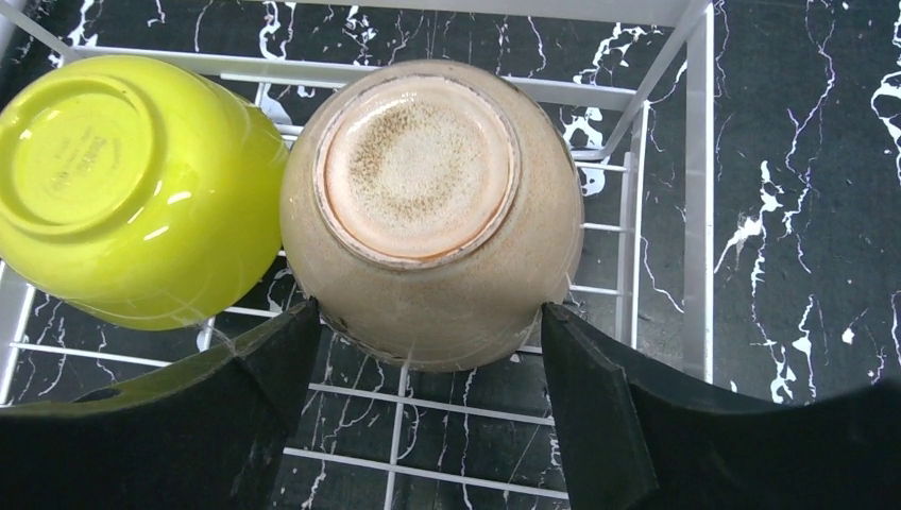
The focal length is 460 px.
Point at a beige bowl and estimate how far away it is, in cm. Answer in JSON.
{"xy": [432, 213], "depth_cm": 11.9}
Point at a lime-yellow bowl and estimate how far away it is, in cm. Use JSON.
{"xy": [141, 156], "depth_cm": 15.1}
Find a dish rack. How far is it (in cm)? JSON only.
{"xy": [690, 29], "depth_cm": 13.7}
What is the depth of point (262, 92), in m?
0.251
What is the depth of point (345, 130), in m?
0.125
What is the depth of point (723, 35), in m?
0.246
